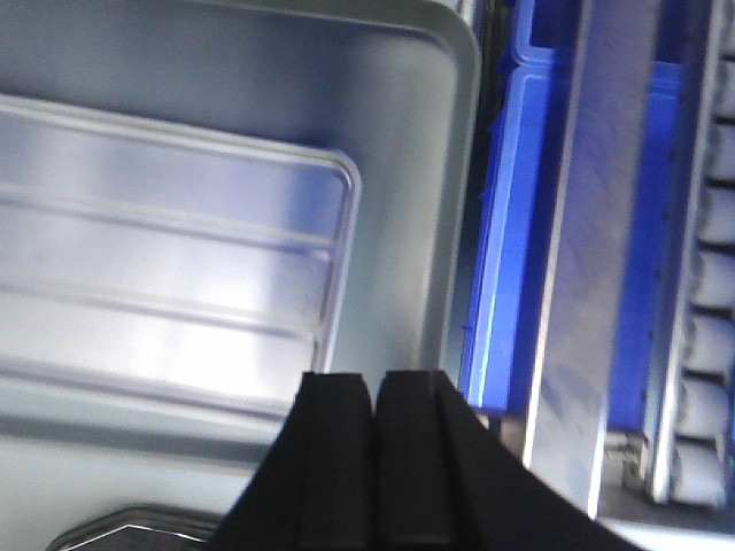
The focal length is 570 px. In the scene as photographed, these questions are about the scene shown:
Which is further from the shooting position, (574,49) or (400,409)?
(574,49)

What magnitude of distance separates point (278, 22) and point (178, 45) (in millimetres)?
51

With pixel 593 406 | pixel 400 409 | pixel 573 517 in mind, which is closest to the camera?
pixel 573 517

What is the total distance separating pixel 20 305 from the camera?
0.897 ft

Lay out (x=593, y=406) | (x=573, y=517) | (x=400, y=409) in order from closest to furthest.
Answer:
(x=573, y=517) → (x=400, y=409) → (x=593, y=406)

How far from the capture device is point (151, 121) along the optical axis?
0.283 meters

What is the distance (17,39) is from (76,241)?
0.107 meters

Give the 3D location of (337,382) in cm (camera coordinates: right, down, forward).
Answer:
(-0.5, 2.3, 10.2)

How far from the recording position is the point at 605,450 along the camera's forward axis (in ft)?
0.863

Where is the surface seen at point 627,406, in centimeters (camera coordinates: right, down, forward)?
(13.1, 7.6, 28.7)

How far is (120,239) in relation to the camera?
0.278 meters

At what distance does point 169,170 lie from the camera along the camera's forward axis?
28.2 cm

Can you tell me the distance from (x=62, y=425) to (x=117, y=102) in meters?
0.157

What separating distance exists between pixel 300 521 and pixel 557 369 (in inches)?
7.91

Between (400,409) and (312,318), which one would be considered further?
(312,318)

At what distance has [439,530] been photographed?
2.83 inches

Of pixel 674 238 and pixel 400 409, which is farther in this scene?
pixel 674 238

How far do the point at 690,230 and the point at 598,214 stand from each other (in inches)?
2.12

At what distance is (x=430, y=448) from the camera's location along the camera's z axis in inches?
3.42

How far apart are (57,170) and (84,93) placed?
0.041m

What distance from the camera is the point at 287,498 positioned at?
0.074 m

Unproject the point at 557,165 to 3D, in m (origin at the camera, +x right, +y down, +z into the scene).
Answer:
(0.087, -0.041, 0.259)

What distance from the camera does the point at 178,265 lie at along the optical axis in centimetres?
27.7
